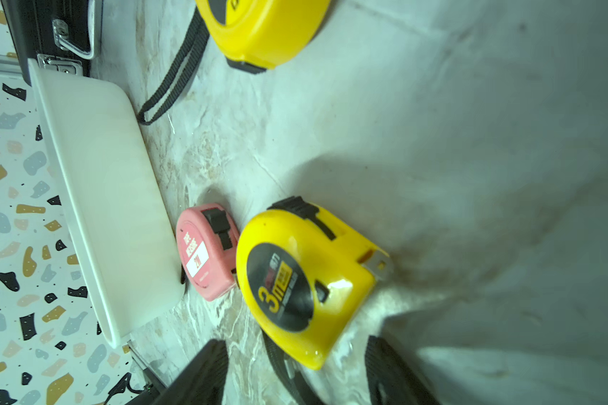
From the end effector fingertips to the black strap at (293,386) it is 0.05 meters.
